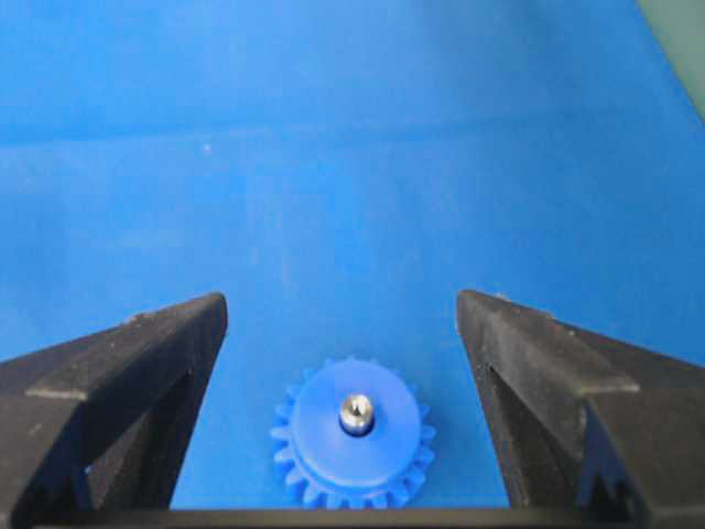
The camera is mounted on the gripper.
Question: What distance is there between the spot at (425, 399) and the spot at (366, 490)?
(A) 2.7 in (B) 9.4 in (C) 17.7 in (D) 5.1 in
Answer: (A)

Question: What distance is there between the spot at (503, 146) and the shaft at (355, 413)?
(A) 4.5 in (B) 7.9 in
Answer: (B)

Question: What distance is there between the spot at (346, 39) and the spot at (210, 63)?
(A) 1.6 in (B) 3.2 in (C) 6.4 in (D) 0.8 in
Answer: (B)

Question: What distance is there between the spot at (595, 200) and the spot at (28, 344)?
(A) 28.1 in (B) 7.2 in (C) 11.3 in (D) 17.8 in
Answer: (C)

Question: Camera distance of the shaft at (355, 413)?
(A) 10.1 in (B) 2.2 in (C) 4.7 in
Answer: (A)

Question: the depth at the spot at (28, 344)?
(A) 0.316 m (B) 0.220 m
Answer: (A)

